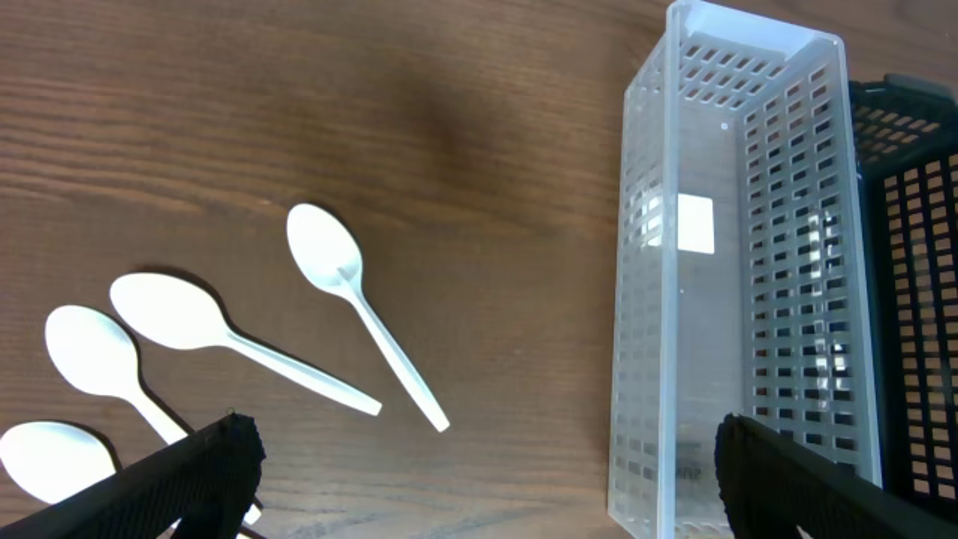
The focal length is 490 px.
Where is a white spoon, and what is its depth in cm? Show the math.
Pixel: (324, 247)
Opposite edges: (295, 206), (443, 429)
Apparent size = √((443 − 295)² + (429 − 206)²) = 268 px
Physical size ≈ 17.3 cm
Distance = focal length × physical size / apparent size = 490 × 17.3 / 268 = 31.6 cm
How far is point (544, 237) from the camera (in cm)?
35.2
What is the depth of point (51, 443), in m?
0.27
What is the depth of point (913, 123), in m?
0.35
